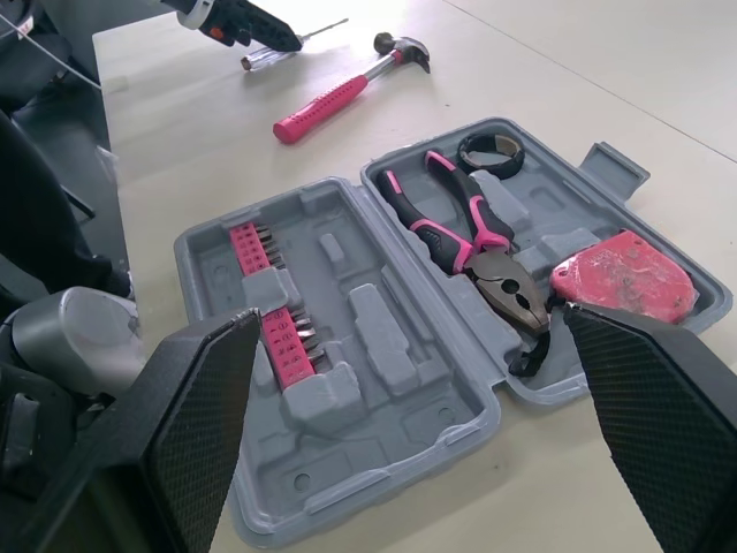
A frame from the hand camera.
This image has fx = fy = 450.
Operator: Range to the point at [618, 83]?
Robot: Approx. 0.389 m
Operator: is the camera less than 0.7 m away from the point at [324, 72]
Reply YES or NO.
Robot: YES
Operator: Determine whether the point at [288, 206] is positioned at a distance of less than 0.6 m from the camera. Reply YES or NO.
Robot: YES
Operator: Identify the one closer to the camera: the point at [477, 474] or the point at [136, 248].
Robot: The point at [477, 474]
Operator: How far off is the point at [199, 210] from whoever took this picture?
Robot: Approx. 0.343 m
